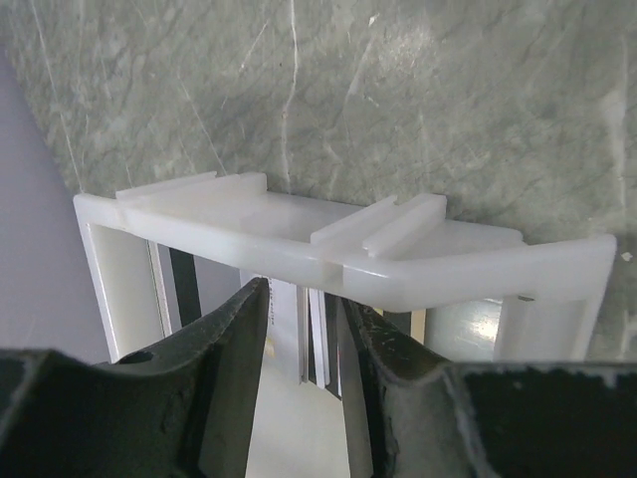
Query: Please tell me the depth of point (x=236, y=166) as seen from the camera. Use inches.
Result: 8.2
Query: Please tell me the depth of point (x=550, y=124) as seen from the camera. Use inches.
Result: 4.9
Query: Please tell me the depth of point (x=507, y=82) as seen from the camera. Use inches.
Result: 5.0
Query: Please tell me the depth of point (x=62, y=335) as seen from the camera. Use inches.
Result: 12.6
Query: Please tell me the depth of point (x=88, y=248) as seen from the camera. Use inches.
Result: 6.4
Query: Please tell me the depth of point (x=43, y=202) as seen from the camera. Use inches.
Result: 13.1
